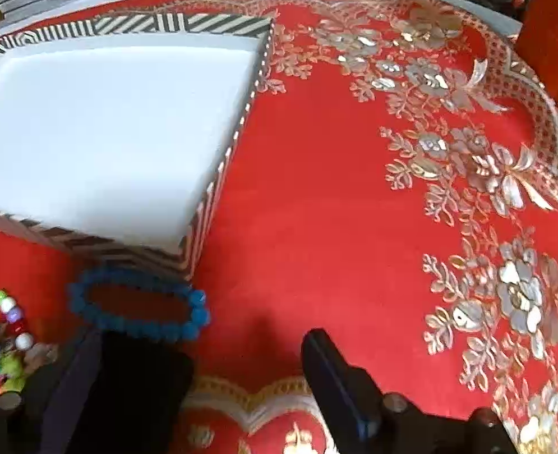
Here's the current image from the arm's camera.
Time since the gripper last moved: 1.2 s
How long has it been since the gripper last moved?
It has been 1.2 s since the gripper last moved.
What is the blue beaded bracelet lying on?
A red cloth
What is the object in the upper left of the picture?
A white box with a striped rim
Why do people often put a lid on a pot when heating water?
A lid keeps the heat in, so the water boils sooner.
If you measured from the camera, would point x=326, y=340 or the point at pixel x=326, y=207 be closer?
Point x=326, y=340
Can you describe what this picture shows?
A gripper is held over a red cloth with a gold floral pattern, near a white box with a striped rim, a blue beaded bracelet and some colourful beads.
